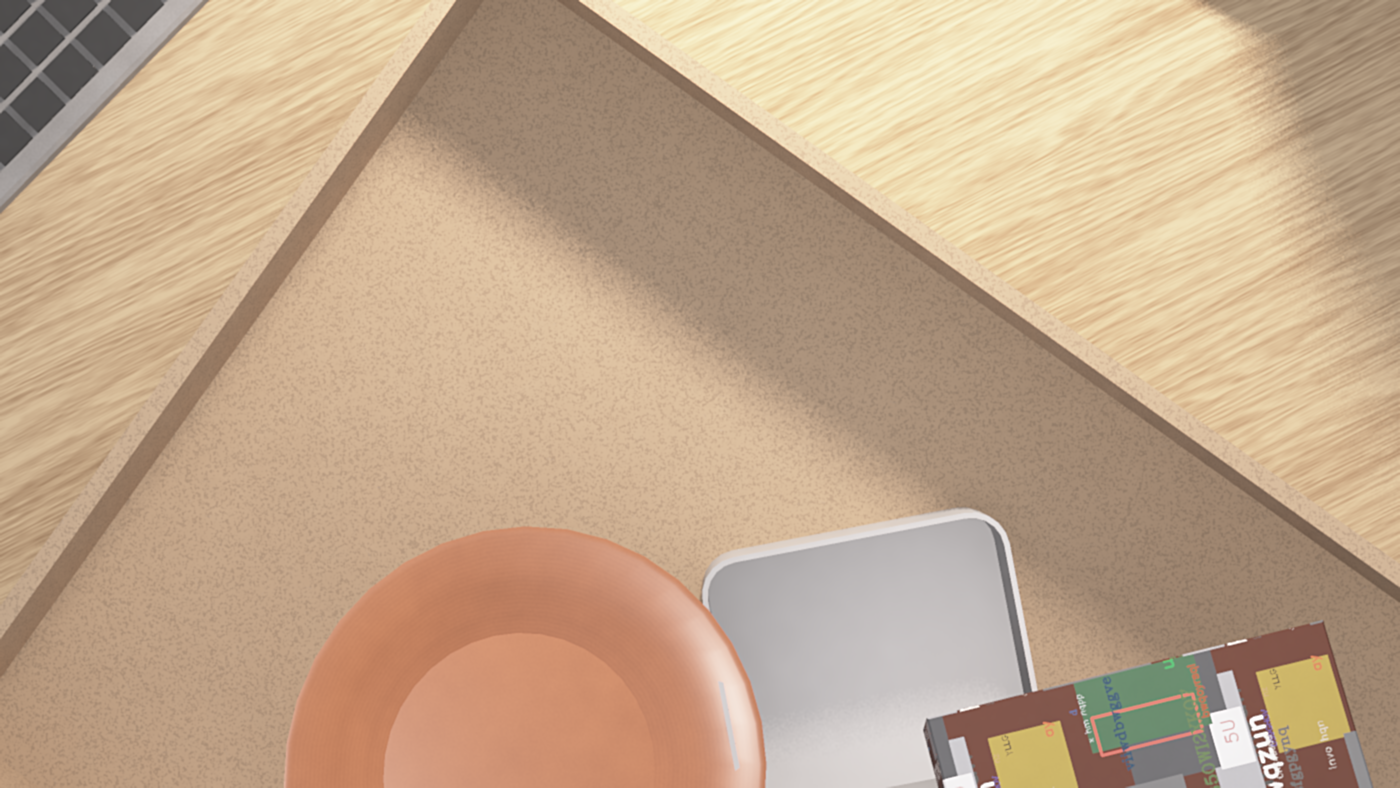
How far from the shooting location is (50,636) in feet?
4.22

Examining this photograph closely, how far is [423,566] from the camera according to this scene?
1205 millimetres

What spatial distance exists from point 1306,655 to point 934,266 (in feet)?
0.70

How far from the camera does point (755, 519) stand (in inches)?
50.68

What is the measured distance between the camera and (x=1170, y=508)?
128.7cm

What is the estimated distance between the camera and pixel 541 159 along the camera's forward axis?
128.6 cm

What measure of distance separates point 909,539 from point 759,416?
79mm

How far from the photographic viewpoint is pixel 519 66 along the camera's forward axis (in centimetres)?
128.6

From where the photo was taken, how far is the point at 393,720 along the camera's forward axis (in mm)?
1213

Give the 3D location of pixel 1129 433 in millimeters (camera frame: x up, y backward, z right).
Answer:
(-16, -1287, 176)

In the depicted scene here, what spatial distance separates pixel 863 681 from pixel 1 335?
0.38 m

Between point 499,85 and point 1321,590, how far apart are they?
39.5 cm

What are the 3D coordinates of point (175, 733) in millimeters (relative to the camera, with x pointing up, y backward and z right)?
(-139, -1288, -215)

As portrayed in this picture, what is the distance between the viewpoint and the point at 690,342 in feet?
4.22

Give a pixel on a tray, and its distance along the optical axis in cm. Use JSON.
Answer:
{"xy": [870, 642], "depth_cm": 128.5}
